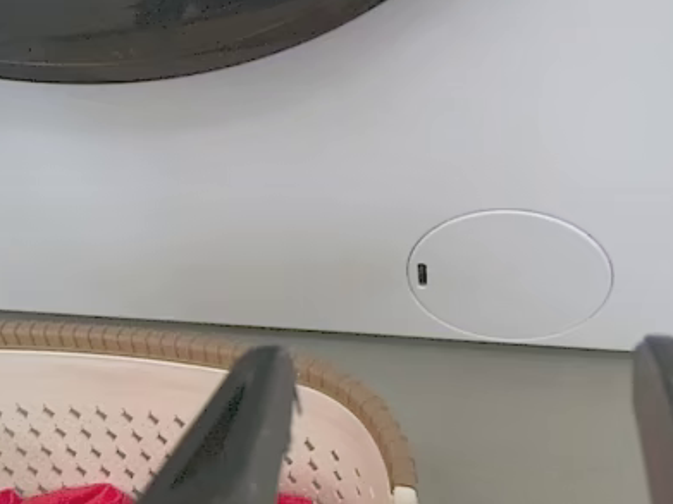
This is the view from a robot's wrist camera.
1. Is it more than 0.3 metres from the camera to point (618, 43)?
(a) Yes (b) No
a
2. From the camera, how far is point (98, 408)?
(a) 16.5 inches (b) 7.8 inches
a
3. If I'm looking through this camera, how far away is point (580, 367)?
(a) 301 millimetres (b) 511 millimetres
b
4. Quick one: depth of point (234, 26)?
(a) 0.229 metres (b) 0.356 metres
b
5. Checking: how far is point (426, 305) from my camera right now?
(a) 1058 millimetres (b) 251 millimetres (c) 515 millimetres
c
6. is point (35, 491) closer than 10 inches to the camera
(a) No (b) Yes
a
